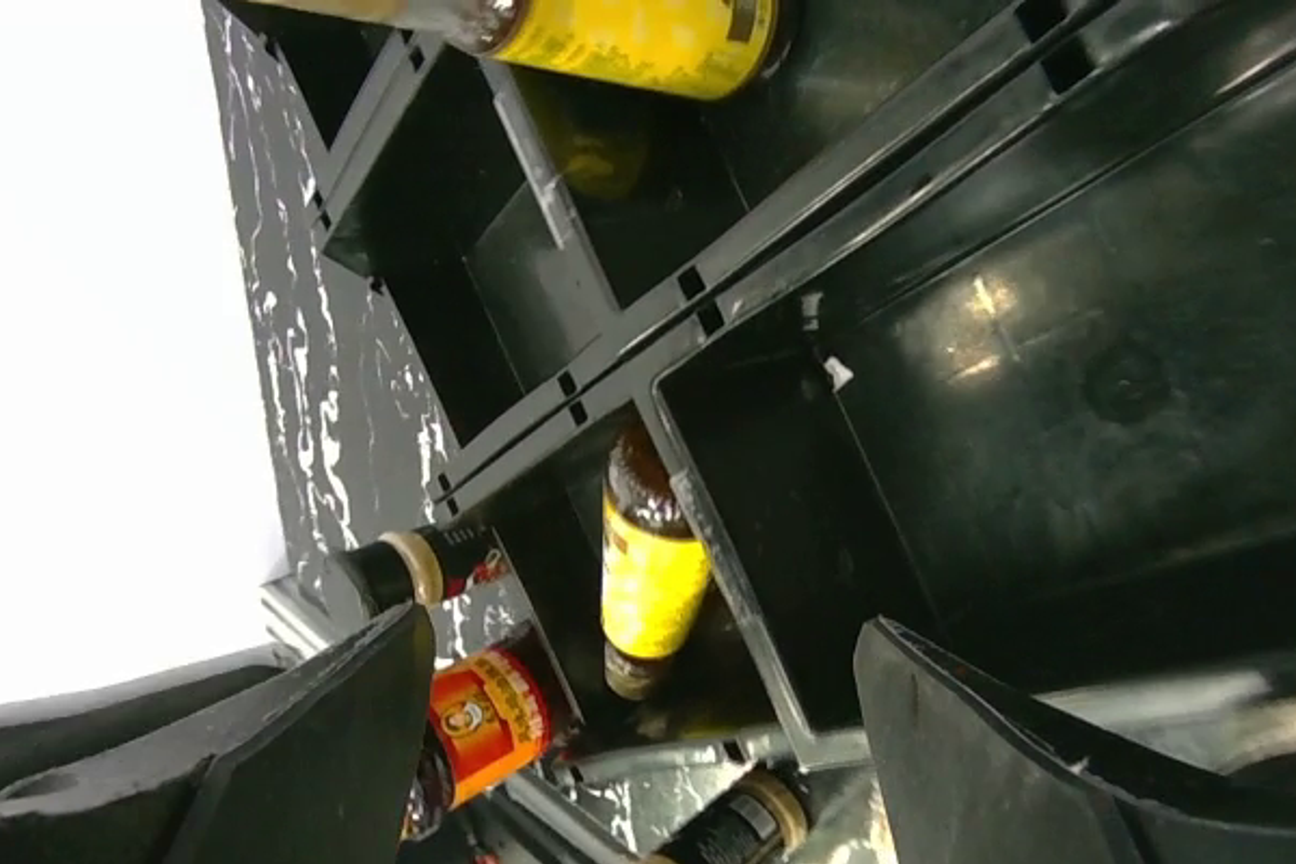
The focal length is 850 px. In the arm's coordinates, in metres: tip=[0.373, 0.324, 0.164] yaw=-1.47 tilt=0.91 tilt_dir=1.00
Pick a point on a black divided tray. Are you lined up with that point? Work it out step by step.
Black divided tray: at (1009, 415)
Where the gripper would land if it went straight down: (996, 467)
Offset right in the picture ≈ 0.002 m
Offset up in the picture ≈ 0.015 m
Picture right, in the arm's axes = (cos(yaw), sin(yaw)) = (cos(-1.47), sin(-1.47)) = (0.101, -0.995)
Picture up, in the arm's axes = (-sin(yaw), cos(yaw)) = (0.995, 0.101)
Move = offset right × picture right + offset up × picture up = 0.002 × (0.101, -0.995) + 0.015 × (0.995, 0.101) = (0.015, 0.000) m
Goal = tip + move = (0.373, 0.324) + (0.015, 0.000) = (0.388, 0.324) m
Distance to move = √(0.015² + 0.000²) = 0.015 m
Lined up (within 0.02 m)? 0.015 < 0.02, so yes
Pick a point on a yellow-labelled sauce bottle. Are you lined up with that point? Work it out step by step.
Yellow-labelled sauce bottle: at (653, 556)
Where the gripper would land if it went straight down: (996, 467)
Offset right in the picture ≈ -0.077 m
Offset up in the picture ≈ -0.031 m
Picture right, in the arm's axes = (cos(yaw), sin(yaw)) = (cos(-1.47), sin(-1.47)) = (0.101, -0.995)
Picture up, in the arm's axes = (-sin(yaw), cos(yaw)) = (0.995, 0.101)
Move = offset right × picture right + offset up × picture up = -0.077 × (0.101, -0.995) + (-0.031) × (0.995, 0.101) = (-0.039, 0.073) m
Goal = tip + move = (0.373, 0.324) + (-0.039, 0.073) = (0.334, 0.397) m
Distance to move = √((-0.039)² + 0.073²) = 0.083 m
Lined up (within 0.02 m)? 0.083 ≥ 0.02, so no
